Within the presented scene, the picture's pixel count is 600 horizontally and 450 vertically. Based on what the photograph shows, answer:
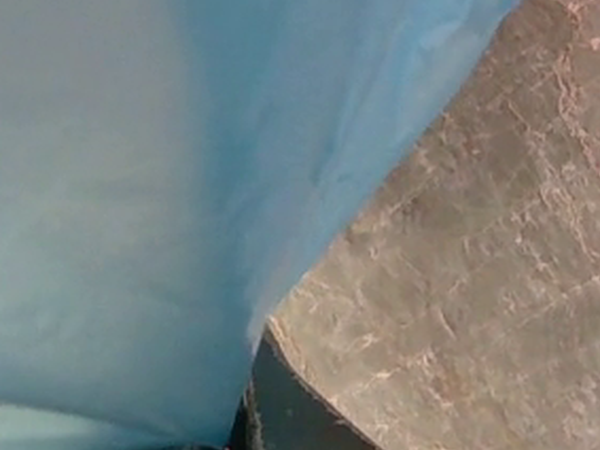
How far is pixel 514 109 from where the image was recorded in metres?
0.274

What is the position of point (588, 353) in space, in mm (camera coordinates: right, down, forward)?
(91, 41, 272)

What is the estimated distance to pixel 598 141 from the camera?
27.3cm

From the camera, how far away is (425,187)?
0.274 metres

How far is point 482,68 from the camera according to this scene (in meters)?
0.274

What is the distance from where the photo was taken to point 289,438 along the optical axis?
0.082 metres

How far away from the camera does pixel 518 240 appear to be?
27.3cm

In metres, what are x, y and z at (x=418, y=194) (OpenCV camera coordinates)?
(0.038, -0.010, 0.274)

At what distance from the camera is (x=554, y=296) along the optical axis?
0.895ft

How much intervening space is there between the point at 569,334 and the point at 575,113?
0.232ft

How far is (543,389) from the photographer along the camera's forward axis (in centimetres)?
27.3

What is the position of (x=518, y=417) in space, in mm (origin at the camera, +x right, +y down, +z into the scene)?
(69, 61, 273)

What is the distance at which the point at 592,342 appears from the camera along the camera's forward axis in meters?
0.272
